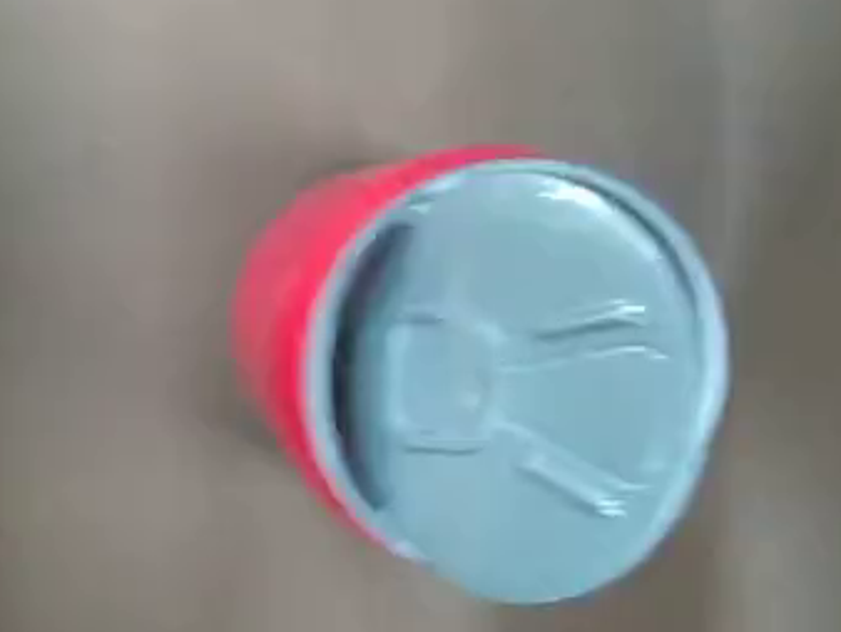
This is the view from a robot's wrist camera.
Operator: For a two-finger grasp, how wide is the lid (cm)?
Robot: I'd say 15.6 cm.
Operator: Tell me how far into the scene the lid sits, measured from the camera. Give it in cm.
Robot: It's roughly 37.5 cm from the lens.
